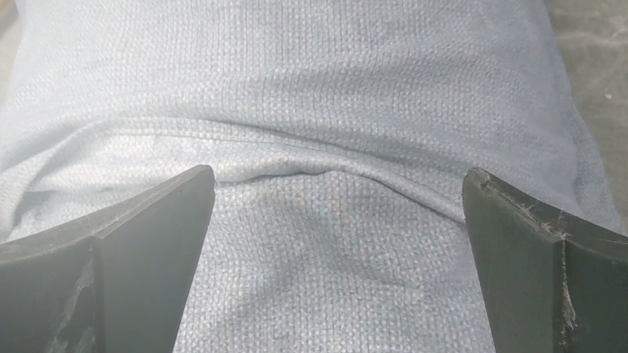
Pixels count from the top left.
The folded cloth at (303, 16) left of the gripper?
Yep
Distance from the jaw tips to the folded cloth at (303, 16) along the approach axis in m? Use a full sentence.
Ignoring sideways offset, the folded cloth at (303, 16) is ahead of the fingertips along the gripper's pointing direction by 0.082 m.
